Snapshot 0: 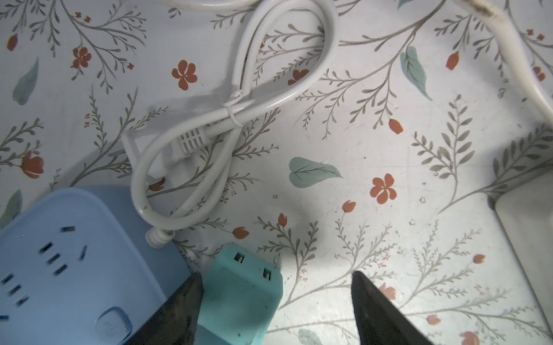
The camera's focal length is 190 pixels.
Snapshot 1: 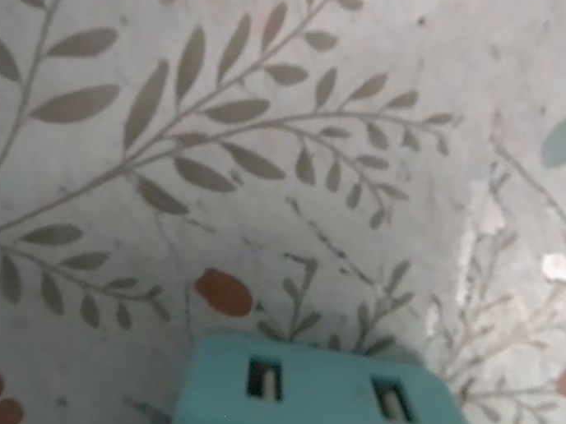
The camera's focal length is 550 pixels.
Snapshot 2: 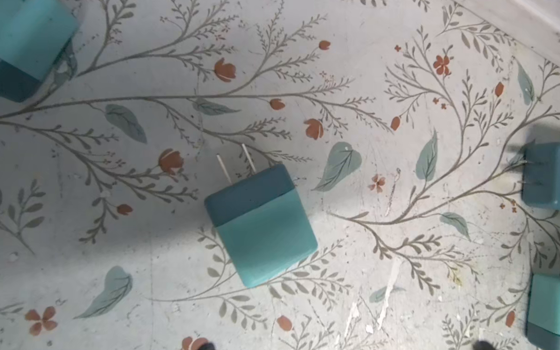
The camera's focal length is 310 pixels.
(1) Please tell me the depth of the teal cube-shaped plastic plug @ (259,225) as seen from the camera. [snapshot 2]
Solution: approx. 15.2 centimeters
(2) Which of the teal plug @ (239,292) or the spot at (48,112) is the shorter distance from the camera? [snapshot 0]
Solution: the teal plug @ (239,292)
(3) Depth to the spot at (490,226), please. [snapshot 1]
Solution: approx. 8.6 centimeters
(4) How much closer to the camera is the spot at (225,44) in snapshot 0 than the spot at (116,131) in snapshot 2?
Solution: 5.2 centimeters
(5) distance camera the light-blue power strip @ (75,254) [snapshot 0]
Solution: approx. 9.6 centimeters
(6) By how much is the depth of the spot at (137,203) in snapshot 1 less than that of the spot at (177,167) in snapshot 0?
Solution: 4.0 centimeters
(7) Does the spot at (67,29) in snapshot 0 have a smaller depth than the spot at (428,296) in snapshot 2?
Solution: yes
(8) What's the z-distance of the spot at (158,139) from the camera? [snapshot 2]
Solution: approx. 17.6 centimeters
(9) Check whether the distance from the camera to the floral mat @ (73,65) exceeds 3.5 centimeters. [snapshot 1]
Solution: yes
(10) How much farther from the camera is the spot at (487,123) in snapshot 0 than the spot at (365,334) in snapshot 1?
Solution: 2.7 centimeters
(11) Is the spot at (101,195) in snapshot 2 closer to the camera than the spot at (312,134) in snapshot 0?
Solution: no
